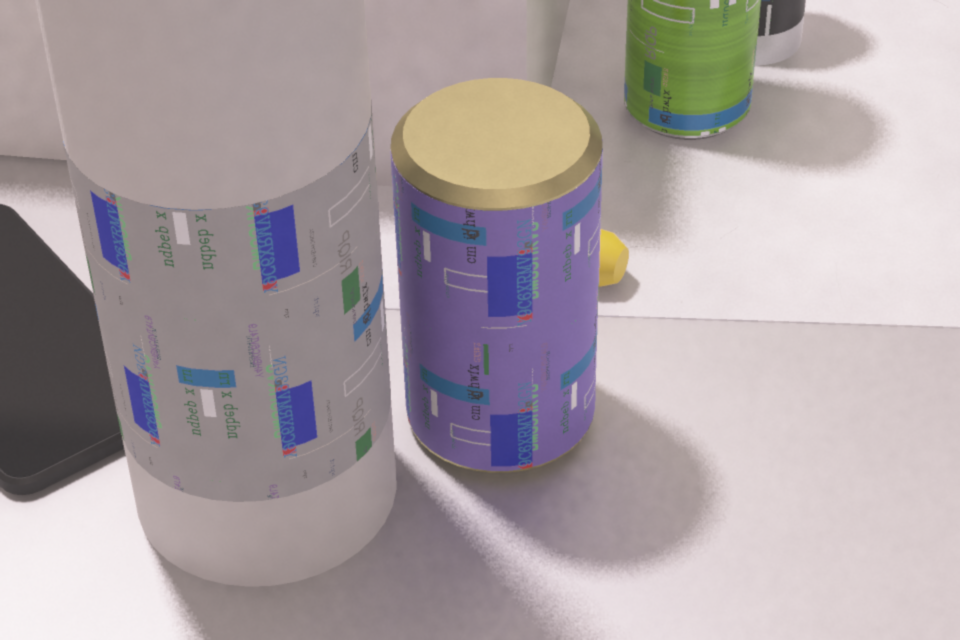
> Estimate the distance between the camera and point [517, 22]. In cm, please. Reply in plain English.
Point [517, 22] sits about 72.0 cm away.
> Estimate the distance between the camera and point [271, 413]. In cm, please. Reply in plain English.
Point [271, 413] sits about 57.7 cm away.
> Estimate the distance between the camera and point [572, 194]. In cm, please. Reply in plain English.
Point [572, 194] sits about 58.9 cm away.
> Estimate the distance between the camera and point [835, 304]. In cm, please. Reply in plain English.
Point [835, 304] sits about 72.3 cm away.
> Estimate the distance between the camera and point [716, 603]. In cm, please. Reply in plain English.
Point [716, 603] sits about 61.8 cm away.
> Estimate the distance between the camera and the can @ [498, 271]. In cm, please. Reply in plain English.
The can @ [498, 271] sits about 59.8 cm away.
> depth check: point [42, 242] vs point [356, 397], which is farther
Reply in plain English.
Point [42, 242] is more distant.
